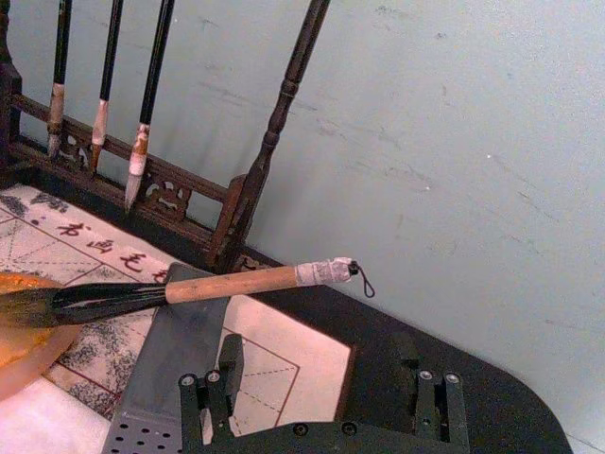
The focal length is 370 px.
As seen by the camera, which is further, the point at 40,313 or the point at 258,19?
the point at 258,19

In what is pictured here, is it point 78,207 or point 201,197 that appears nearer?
point 78,207

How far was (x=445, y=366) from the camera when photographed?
0.395 meters

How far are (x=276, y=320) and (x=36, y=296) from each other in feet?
0.653

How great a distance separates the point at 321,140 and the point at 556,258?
268mm

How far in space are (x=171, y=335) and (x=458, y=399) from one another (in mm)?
163

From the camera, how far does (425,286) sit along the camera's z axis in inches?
16.60

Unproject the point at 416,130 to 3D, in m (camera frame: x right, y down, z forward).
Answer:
(0.114, -0.096, 0.366)

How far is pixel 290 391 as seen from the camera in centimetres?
29.3

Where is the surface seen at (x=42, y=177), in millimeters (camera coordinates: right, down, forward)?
(-294, -57, 420)

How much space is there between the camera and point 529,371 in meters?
0.424

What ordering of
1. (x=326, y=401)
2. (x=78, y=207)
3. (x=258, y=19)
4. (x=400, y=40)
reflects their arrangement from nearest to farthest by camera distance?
(x=326, y=401) → (x=400, y=40) → (x=258, y=19) → (x=78, y=207)

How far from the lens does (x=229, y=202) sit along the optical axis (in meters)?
0.312

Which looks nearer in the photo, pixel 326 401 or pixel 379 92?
pixel 326 401

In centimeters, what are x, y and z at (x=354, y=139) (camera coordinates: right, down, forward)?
(5.6, -9.1, 38.6)

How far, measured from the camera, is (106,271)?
334mm

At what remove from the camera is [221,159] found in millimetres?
435

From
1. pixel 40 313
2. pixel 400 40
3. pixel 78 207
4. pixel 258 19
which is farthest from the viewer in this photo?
pixel 78 207

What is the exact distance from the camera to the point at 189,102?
422mm

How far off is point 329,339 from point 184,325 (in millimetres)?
170

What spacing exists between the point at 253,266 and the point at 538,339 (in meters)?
0.326

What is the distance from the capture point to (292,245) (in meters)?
0.450

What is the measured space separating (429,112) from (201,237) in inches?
9.66
